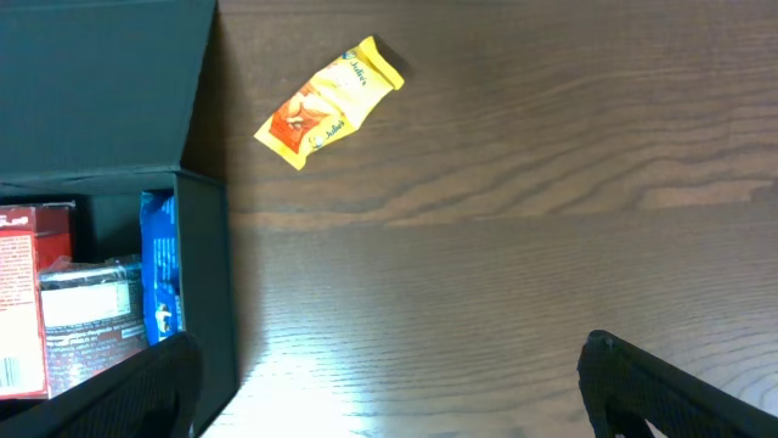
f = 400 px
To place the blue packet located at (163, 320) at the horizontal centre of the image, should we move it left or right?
Right.
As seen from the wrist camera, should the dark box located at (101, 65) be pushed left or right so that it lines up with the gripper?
Right.
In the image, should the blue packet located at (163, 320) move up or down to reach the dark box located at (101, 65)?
Up.
